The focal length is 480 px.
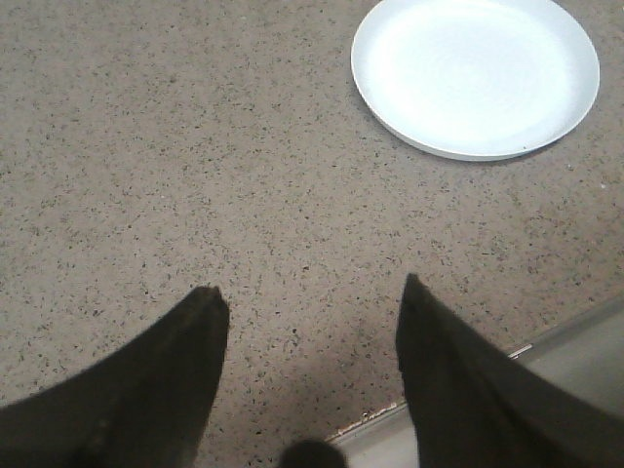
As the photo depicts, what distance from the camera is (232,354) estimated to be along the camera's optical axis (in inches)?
11.43

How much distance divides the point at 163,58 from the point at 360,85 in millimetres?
175

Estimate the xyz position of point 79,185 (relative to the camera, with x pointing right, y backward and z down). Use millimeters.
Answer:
(-172, -354, -20)

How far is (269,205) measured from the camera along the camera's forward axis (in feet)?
1.11

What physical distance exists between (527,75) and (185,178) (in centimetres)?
27.6

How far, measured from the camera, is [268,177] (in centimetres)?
34.9

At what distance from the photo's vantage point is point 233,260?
1.051 feet

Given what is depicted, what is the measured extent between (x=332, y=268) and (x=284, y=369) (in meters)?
0.07

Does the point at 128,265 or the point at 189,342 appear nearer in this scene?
the point at 189,342

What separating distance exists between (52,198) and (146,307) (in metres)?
0.12

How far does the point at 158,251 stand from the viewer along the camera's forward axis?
32.6 centimetres

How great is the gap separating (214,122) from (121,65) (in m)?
0.11

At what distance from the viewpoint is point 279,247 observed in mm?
323

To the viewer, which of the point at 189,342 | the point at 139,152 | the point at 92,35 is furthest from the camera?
the point at 92,35

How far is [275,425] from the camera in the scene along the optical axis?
0.27 m

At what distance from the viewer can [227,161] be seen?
1.175 feet

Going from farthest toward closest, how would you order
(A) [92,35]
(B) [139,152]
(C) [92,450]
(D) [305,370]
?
(A) [92,35]
(B) [139,152]
(D) [305,370]
(C) [92,450]

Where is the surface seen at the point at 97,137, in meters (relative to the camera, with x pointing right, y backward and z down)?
(-0.167, -0.374, -0.058)

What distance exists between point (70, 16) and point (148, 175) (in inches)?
7.99

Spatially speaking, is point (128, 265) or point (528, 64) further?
point (528, 64)

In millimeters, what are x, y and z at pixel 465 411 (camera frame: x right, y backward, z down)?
(26, -84, 35)

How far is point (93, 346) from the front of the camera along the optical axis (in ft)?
0.98

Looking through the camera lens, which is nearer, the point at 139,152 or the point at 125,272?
the point at 125,272
